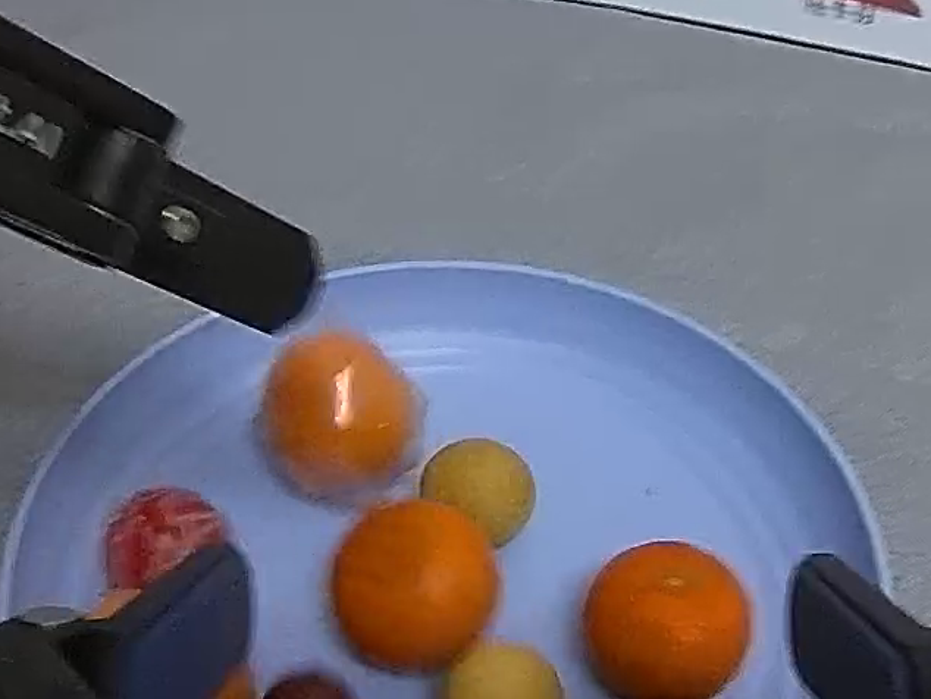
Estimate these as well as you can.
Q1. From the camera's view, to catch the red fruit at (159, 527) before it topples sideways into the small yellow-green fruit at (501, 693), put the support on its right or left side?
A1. right

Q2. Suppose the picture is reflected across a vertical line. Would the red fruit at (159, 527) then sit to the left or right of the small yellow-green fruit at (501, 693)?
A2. right

